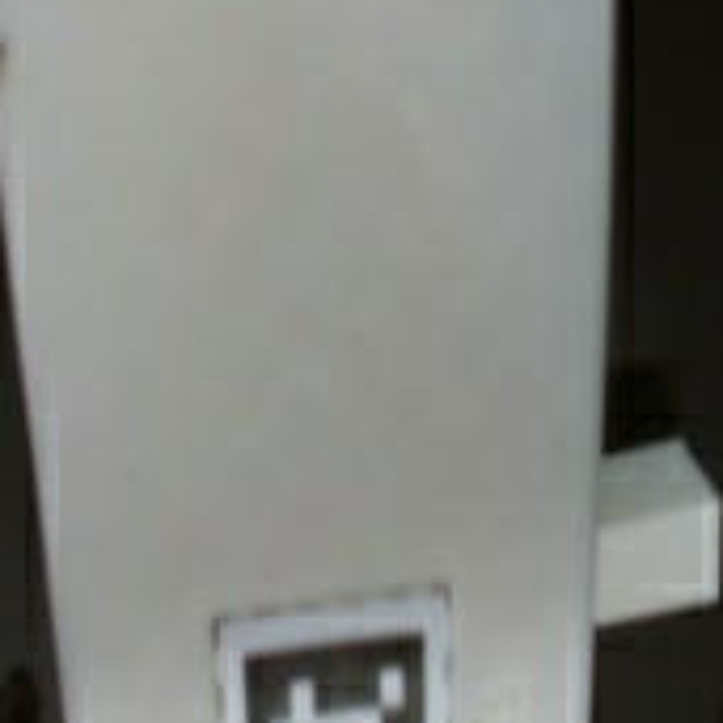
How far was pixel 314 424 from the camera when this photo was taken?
0.220ft

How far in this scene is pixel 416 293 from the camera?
66 mm

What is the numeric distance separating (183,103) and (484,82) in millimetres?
28

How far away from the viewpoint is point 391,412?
68 mm

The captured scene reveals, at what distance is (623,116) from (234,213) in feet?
0.659

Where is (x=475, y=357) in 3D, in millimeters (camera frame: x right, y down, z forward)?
(11, 0, 67)

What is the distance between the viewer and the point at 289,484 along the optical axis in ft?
0.223

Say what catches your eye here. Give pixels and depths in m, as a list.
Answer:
- broad white cabinet panel [302,289]: 0.065 m

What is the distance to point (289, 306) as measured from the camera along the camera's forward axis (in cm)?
6.5

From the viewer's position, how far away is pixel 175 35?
0.196 feet

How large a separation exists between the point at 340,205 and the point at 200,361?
16mm

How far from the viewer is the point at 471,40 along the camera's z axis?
0.205ft

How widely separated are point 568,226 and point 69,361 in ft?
0.161

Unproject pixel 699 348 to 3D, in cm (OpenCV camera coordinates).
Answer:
(12.2, -0.3, 24.7)

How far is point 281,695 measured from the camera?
72 millimetres
